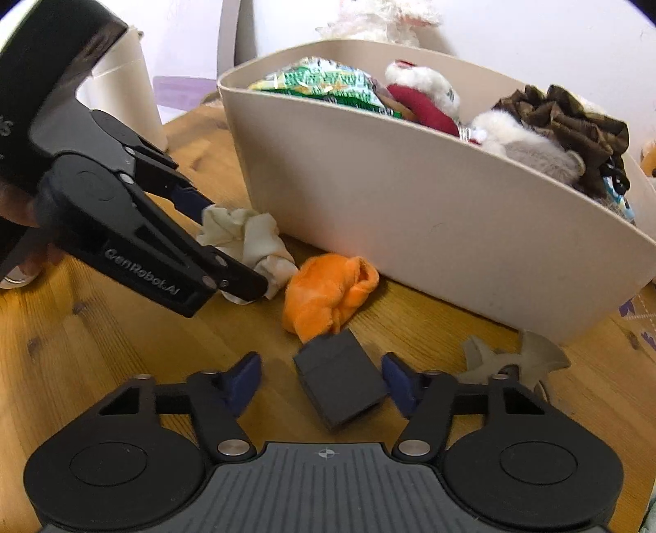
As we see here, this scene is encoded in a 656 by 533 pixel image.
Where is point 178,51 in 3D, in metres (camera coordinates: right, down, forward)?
(-0.353, -0.563, 0.504)

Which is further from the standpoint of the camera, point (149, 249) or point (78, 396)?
point (78, 396)

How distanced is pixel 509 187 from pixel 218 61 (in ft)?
2.046

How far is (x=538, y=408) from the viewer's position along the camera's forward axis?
0.210ft

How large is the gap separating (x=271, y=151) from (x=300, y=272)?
3.05 inches

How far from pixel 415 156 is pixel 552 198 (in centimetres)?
6.1

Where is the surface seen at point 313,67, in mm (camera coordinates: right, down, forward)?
(-8, -141, 159)

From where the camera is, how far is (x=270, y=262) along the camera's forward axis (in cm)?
18.2

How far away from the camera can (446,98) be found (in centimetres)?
18.2

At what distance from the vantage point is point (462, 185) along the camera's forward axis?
115 mm

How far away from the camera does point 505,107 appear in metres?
0.166

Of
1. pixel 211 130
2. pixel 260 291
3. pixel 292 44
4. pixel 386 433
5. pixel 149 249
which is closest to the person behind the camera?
pixel 149 249

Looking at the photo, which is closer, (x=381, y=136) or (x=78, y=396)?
(x=381, y=136)

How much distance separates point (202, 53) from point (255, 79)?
1.633 ft

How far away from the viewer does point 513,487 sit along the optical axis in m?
0.039

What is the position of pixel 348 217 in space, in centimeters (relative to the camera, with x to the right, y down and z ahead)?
(1.2, -3.9, 17.1)

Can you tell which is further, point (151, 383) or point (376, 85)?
point (376, 85)

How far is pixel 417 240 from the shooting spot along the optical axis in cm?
15.8

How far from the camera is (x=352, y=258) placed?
0.192 meters

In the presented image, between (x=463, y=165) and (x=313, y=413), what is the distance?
0.145 m

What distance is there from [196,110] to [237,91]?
0.365m

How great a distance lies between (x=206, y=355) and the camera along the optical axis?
0.179 metres

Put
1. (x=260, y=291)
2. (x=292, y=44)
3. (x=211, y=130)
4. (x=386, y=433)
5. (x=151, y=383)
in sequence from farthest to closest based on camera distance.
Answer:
(x=292, y=44) → (x=211, y=130) → (x=260, y=291) → (x=386, y=433) → (x=151, y=383)
